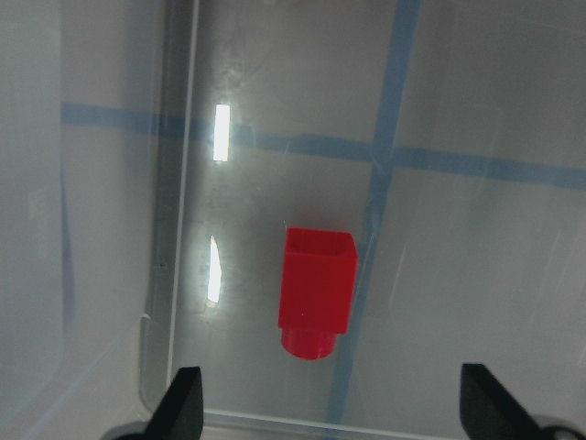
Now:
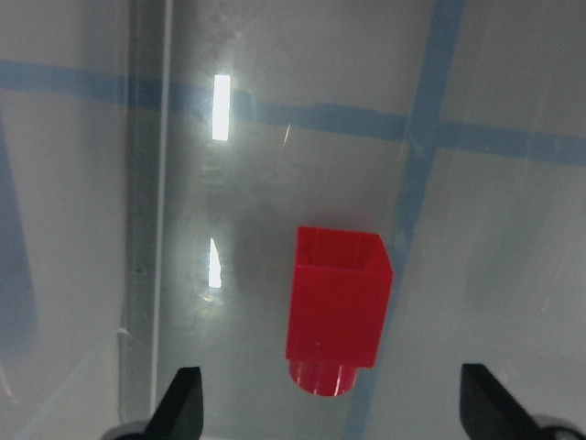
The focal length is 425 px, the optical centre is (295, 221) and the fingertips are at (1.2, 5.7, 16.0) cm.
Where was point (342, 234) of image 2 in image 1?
[322, 233]
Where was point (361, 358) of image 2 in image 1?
[336, 325]
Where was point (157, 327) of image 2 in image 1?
[174, 312]
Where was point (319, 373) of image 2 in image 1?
[304, 339]
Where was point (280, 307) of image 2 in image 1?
[274, 293]
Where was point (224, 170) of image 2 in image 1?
[231, 185]
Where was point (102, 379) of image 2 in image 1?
[126, 357]
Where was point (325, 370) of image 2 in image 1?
[309, 337]
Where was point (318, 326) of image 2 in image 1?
[303, 300]
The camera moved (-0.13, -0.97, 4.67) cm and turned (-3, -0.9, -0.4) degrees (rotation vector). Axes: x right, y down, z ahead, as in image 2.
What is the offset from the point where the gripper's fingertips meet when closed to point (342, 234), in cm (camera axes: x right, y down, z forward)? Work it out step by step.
Same point in image 1: (322, 233)
Lens distortion: small
Without the rotation = (322, 233) rotated by (3, 0.9, 0.4) degrees = (329, 211)
Parallax in y = 211 − 234 = -23 px
Pixels from centre = 211 − 221 = -10 px
Depth = (focal length × move down − pixels from centre × move ahead) ÷ parallax = (425 × (-0.97) − (-10) × 4.67) ÷ (-23) = (-412.25 − (-46.7)) ÷ (-23) = -365.55 ÷ (-23) = 15.9 cm
Right of the camera = (x − centre x) × depth ÷ focal length = (342 − 295) × 15.9 ÷ 425 = 1.8 cm
Down from the camera = (y − centre y) × depth ÷ focal length = (234 − 221) × 15.9 ÷ 425 = 0.5 cm
From the fingertips = (right, down, depth) − fingertips = (1.8, 0.5, 15.9) − (1.2, 5.7, 16.0) = (0.6, -5.2, -0.1) cm
Between the fingers? no
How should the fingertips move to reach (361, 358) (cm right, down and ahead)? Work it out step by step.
Same point in image 1: (336, 325)
Lens distortion: small
Without the rotation = (336, 325) rotated by (3, 0.9, 0.4) degrees = (342, 302)
Parallax in y = 302 − 358 = -56 px
Pixels from centre = 302 − 221 = 81 px
Depth = (focal length × move down − pixels from centre × move ahead) ÷ parallax = (425 × (-0.97) − 81 × 4.67) ÷ (-56) = (-412.25 − 378.27) ÷ (-56) = -790.52 ÷ (-56) = 14.1 cm
Right of the camera = (x − centre x) × depth ÷ focal length = (361 − 295) × 14.1 ÷ 425 = 2.2 cm
Down from the camera = (y − centre y) × depth ÷ focal length = (358 − 221) × 14.1 ÷ 425 = 4.5 cm
From the fingertips = (right, down, depth) − fingertips = (2.2, 4.5, 14.1) − (1.2, 5.7, 16.0) = (1.0, -1.2, -1.9) cm
Between the fingers? maybe
